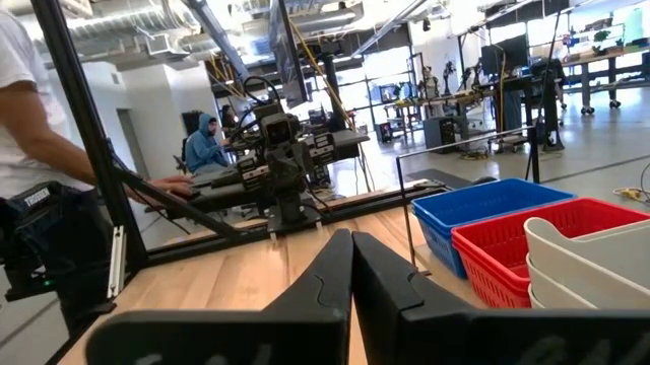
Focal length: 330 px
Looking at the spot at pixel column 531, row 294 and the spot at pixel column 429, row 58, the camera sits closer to the spot at pixel column 531, row 294.
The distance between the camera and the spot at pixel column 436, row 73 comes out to 4.97 m.
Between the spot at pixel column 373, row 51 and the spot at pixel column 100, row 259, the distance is 4.81 m.
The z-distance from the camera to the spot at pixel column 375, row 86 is 4.94 m.
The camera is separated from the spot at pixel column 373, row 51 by 4.89 m.
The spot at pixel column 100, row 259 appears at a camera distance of 0.81 m.
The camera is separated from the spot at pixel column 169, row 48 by 4.77 m.
